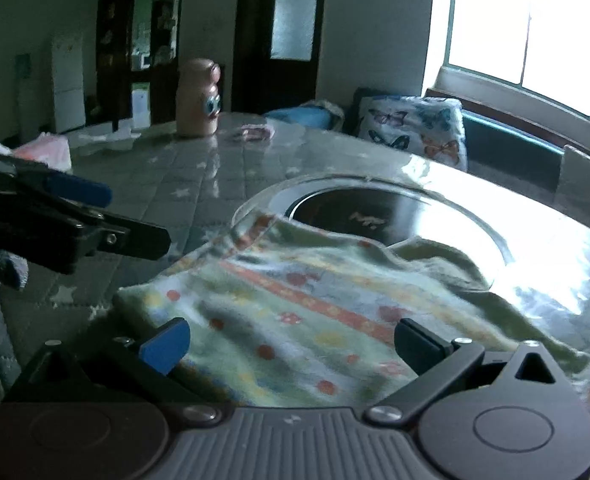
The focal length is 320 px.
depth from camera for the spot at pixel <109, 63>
369 cm
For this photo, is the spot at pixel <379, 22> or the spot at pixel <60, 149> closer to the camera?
The spot at pixel <60, 149>
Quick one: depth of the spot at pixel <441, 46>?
197 cm
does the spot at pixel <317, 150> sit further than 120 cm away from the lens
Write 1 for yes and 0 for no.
0
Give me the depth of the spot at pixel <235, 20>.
228 cm
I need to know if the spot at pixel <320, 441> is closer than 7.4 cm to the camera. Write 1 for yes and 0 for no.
1
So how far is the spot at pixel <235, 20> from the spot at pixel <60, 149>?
263 cm
